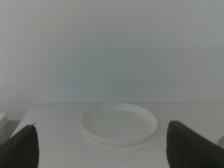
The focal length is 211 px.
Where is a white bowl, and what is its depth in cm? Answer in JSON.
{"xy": [119, 123], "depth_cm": 53.6}
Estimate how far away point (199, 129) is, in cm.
51.1
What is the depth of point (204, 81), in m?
0.633
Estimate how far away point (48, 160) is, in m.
0.412
